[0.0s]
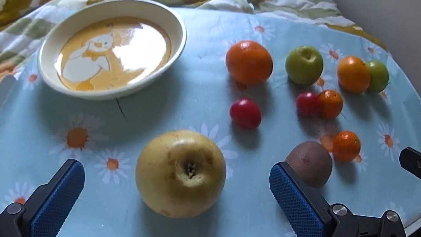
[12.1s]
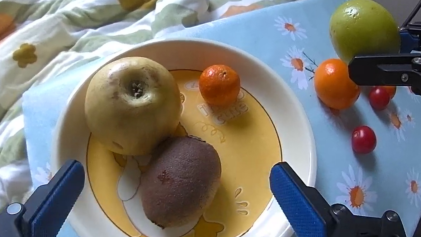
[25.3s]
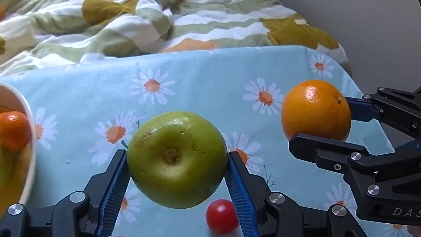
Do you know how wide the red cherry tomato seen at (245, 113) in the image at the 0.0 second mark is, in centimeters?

3.3

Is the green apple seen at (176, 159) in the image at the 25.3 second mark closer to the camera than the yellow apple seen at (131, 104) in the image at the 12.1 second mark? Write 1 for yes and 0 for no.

1

